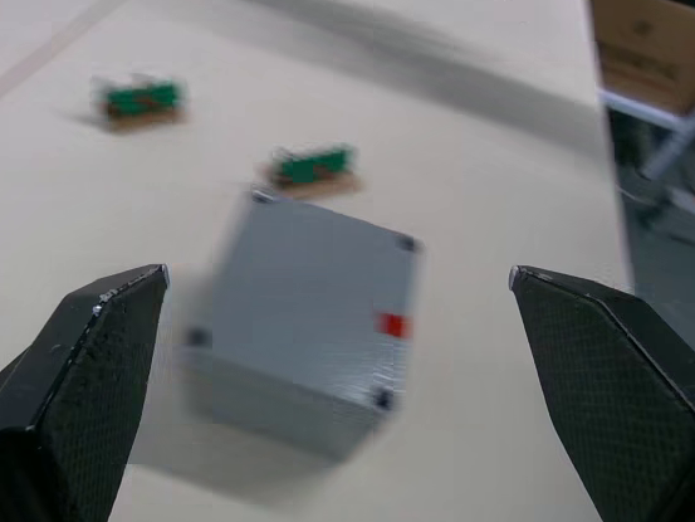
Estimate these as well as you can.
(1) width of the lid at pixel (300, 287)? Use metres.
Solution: About 0.067 m, judging by the image.
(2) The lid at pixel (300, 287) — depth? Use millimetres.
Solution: I'd say 176 mm.
